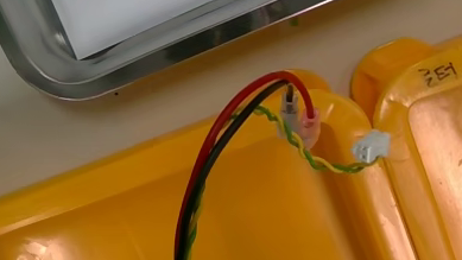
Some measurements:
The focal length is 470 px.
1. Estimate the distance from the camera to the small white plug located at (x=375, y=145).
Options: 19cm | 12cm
19cm
